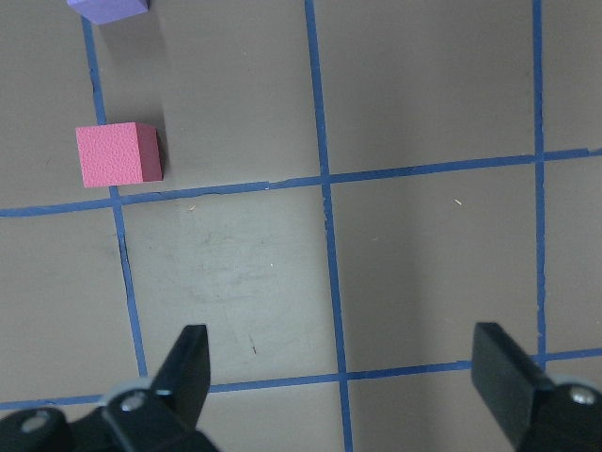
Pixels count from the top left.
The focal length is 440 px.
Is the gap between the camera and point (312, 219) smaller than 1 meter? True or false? True.
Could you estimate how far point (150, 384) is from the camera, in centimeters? Estimated at 11.0 centimeters.
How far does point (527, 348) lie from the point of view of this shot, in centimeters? The depth is 52.5 centimeters.
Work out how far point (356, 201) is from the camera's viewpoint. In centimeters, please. Around 49.9 centimeters.
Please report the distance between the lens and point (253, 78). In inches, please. Depth: 18.9 inches.
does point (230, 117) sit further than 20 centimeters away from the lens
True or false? True.
